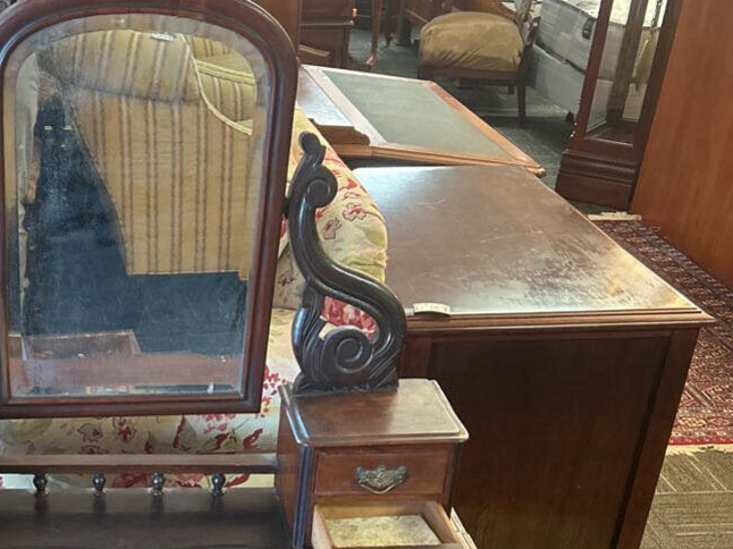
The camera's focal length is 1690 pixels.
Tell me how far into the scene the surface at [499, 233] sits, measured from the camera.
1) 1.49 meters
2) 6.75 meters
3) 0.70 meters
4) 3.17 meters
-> 4) 3.17 meters
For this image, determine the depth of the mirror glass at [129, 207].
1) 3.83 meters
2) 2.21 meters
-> 2) 2.21 meters
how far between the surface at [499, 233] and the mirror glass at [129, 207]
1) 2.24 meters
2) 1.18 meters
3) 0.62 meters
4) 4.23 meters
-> 2) 1.18 meters
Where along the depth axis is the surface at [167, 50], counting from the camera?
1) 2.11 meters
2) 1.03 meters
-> 1) 2.11 meters
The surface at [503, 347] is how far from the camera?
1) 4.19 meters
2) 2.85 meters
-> 2) 2.85 meters
